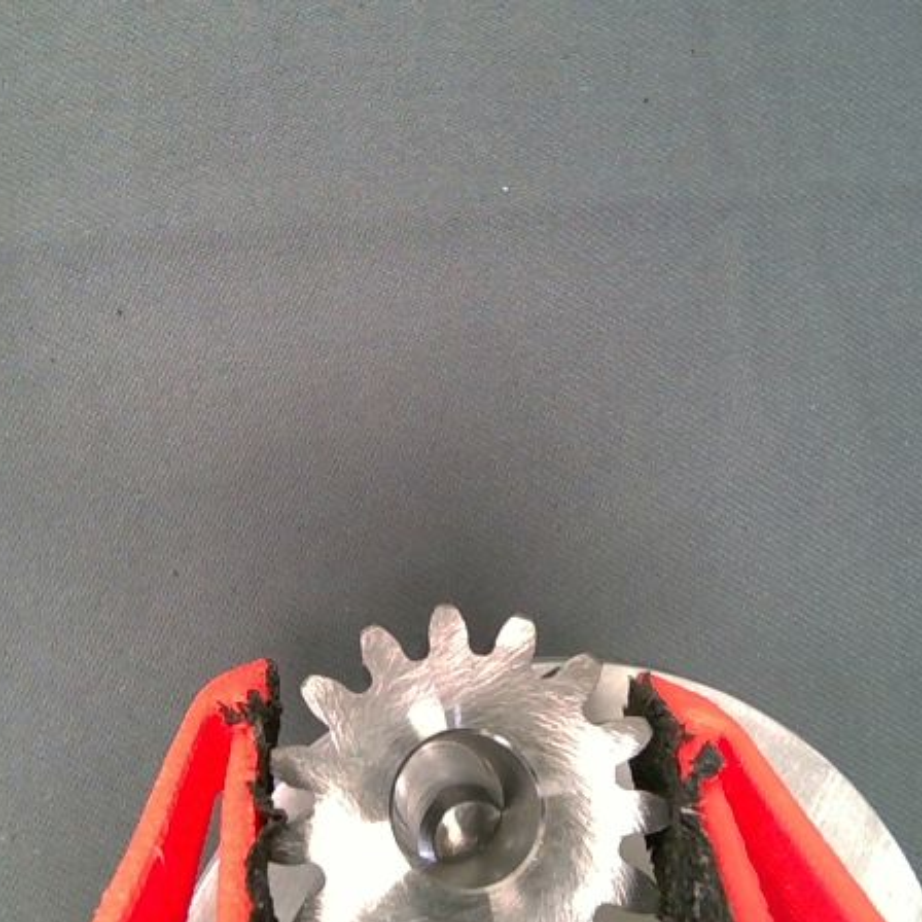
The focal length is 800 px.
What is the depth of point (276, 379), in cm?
13.8
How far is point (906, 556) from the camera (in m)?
0.14
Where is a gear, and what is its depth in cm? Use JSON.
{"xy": [466, 824], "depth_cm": 7.9}
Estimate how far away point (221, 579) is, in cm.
13.5
